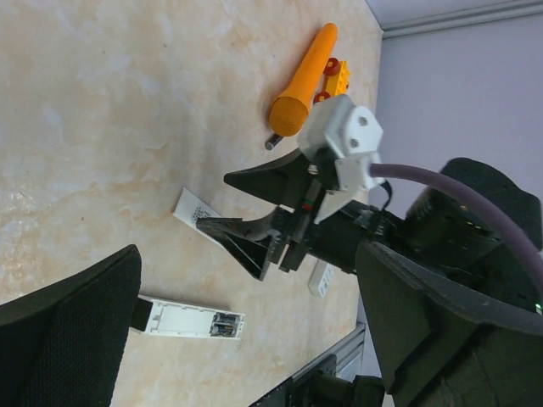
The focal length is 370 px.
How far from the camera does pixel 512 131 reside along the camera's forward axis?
786 mm

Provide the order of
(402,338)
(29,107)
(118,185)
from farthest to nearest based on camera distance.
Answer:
(118,185)
(29,107)
(402,338)

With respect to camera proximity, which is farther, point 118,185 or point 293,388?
point 293,388

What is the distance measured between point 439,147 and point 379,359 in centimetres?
82.8

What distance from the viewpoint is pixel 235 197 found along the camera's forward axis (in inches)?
16.59

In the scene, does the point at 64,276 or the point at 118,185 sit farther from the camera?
the point at 118,185

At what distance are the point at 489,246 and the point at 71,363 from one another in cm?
23.3

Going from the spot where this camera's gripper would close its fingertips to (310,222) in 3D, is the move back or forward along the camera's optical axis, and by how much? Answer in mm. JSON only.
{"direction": "forward", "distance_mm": 113}

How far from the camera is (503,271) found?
0.833ft

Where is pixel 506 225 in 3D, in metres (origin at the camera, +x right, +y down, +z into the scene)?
(0.105, 0.010, 0.168)

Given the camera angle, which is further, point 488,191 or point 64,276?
point 64,276

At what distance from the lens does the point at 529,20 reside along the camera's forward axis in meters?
0.783

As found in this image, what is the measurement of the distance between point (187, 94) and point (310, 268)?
378mm

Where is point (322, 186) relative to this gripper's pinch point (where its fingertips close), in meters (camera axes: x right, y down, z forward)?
(0.040, -0.031, 0.091)

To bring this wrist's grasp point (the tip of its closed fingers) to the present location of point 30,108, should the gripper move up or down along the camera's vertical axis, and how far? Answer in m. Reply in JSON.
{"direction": "up", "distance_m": 0.080}

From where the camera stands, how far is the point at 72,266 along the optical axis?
25.6cm

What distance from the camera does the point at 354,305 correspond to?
84.4 centimetres

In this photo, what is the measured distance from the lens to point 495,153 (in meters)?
0.798

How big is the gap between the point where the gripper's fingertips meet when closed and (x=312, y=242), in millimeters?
119

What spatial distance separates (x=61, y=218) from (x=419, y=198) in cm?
24.5

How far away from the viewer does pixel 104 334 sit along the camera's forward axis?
0.342 feet

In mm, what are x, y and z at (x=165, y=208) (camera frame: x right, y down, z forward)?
(-97, 4, 329)

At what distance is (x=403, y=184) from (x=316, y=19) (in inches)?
18.30

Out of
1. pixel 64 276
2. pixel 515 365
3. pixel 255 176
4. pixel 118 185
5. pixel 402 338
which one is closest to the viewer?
pixel 515 365

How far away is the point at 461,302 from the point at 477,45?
0.924 meters

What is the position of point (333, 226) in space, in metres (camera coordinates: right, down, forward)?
(0.047, 0.018, 0.281)

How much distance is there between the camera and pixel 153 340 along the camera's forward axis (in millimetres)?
329
